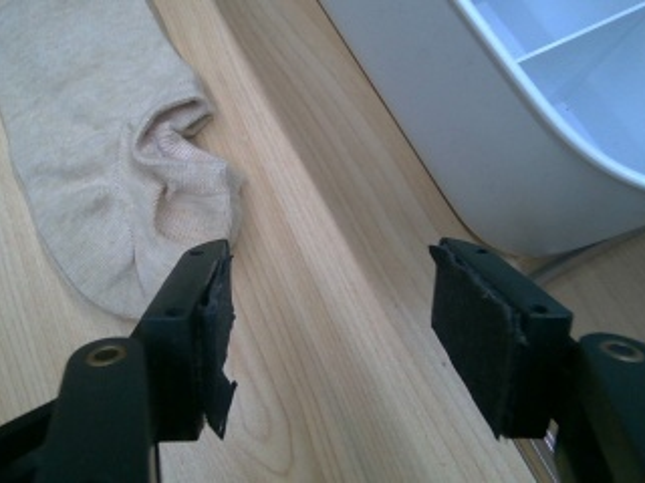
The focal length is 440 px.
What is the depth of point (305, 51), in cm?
20.3
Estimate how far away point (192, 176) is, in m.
0.180
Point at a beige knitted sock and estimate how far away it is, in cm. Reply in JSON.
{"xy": [132, 196], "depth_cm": 18.2}
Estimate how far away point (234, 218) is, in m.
0.178
